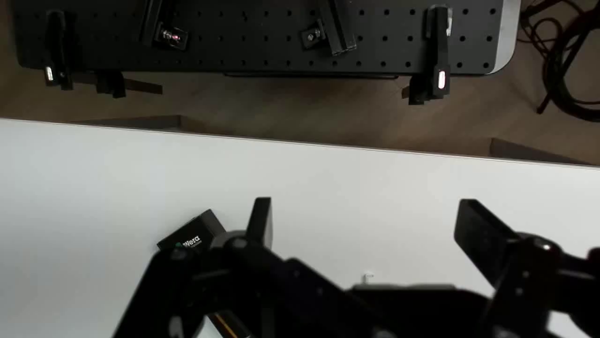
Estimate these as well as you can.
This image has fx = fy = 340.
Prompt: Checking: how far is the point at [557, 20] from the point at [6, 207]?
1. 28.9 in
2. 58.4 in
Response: 2.

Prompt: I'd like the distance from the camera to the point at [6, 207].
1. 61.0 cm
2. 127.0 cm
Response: 1.

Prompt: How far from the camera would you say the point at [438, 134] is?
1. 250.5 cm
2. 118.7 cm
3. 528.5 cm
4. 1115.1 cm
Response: 2.

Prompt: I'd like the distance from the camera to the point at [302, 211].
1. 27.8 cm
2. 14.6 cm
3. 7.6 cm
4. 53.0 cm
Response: 4.

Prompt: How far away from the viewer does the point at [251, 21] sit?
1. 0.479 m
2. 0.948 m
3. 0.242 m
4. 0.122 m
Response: 1.

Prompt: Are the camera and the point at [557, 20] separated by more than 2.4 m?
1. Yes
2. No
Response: 2.

